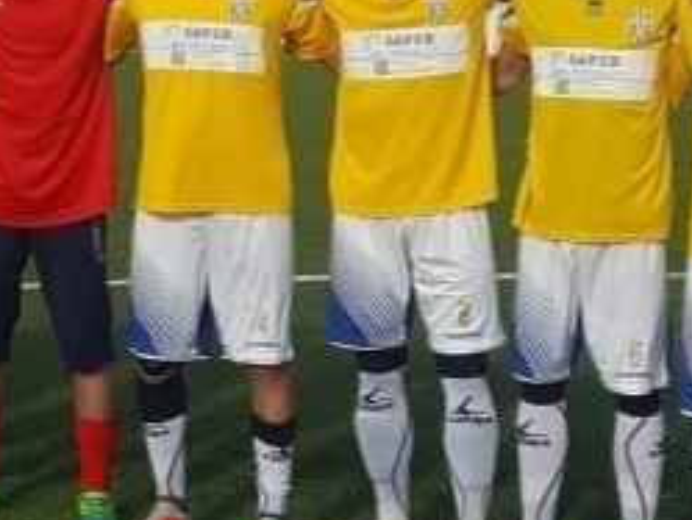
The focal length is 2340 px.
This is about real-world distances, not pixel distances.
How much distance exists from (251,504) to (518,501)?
0.97 m

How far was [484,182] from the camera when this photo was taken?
7.35 m

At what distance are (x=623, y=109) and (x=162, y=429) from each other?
1.86 meters

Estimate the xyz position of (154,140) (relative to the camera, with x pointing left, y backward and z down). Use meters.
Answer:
(0.61, -7.48, -0.38)

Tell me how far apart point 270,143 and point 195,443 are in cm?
215

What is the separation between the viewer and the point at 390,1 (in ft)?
24.1

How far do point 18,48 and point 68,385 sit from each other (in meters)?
2.98

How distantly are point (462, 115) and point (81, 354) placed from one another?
1.53 meters

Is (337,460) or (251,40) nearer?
(251,40)

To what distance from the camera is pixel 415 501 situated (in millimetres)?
8508

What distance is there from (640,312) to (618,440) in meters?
0.45

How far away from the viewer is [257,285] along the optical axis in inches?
295

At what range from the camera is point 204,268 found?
756 cm

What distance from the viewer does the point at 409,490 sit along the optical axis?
8314mm

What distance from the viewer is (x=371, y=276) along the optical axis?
7394mm

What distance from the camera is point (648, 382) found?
7338mm

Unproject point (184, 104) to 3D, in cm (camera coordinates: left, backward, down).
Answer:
(51, -742, -49)

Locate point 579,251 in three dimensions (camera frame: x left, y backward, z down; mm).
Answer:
(-706, -7291, -27)

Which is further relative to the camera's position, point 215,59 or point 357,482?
point 357,482

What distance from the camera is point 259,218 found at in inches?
294

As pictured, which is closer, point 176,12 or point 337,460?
point 176,12
